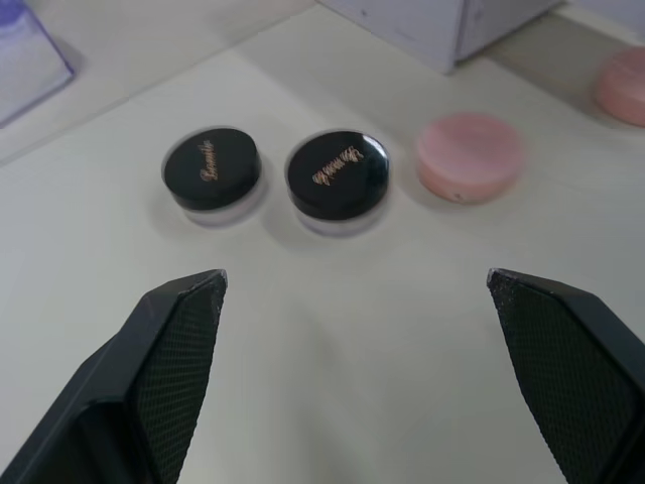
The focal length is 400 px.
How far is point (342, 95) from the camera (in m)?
0.267
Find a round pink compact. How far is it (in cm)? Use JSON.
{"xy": [471, 153], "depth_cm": 21.1}
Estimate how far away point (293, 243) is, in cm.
20.4
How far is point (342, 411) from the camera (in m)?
0.146
